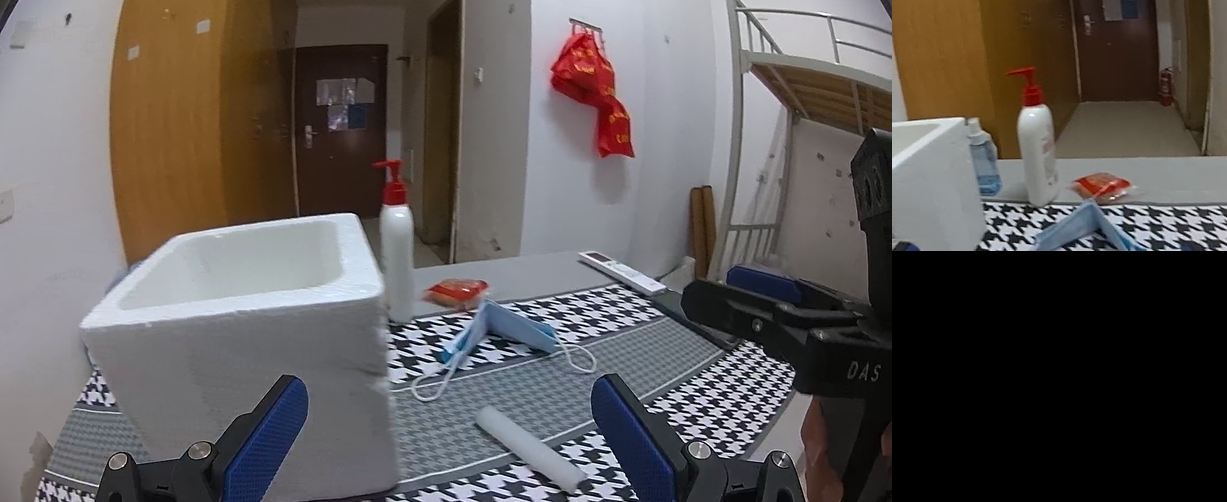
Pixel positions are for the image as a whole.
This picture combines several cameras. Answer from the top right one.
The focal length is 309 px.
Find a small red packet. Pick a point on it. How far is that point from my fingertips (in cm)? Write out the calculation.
Where the fingertips would meet: pixel (1051, 242), depth ≈ 12.9 cm
Small red packet: pixel (1101, 185), depth ≈ 43.9 cm
Ahead = object depth - fingertip depth = 43.9 - 12.9 = 31.0 cm
Right of the fingertips ≈ 7.4 cm
Down from the fingertips ≈ 0.5 cm
Straight-line distance = √(ahead² + right² + down²) = √(31.0² + 7.4² + 0.5²) = 31.9 cm
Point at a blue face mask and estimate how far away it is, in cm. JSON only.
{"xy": [1089, 226], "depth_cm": 37.5}
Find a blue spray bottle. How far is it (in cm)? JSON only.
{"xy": [981, 161], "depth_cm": 48.3}
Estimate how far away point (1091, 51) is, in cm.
366.0
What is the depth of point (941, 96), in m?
1.574
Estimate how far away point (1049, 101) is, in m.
2.526
